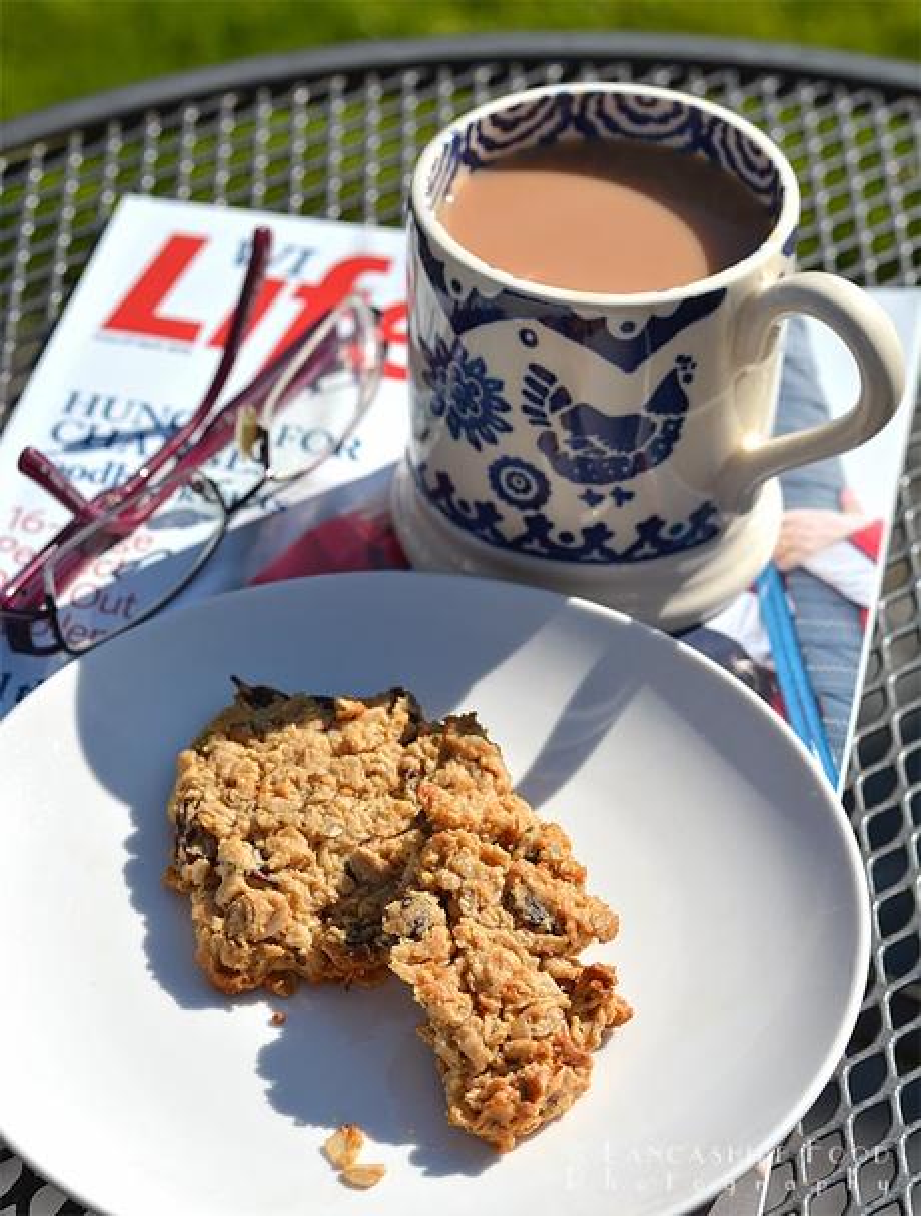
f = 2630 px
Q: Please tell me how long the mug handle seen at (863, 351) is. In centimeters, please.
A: 5.4cm
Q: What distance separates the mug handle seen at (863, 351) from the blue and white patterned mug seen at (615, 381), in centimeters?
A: 5.4cm
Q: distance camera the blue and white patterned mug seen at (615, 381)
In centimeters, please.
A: 57.7cm
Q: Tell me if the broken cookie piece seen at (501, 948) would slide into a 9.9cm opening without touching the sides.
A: yes
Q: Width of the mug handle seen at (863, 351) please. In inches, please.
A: 1.5in
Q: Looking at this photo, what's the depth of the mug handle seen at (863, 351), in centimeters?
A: 56.9cm
